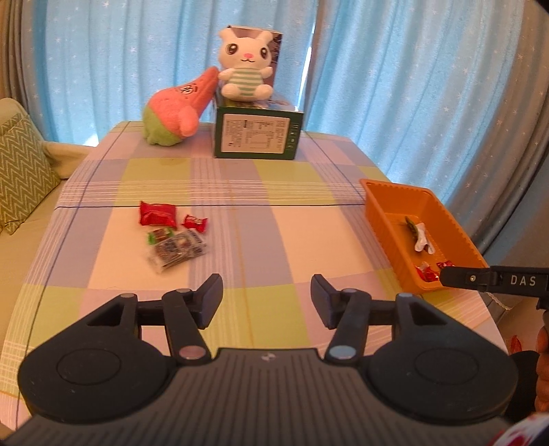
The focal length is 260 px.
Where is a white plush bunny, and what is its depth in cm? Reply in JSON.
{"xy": [244, 58], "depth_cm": 48.7}
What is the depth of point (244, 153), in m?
0.60
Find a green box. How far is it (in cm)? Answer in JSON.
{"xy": [260, 129], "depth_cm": 56.7}
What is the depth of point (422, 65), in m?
0.67
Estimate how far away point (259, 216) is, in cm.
45.6
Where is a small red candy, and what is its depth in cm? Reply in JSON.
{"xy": [155, 214], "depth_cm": 37.8}
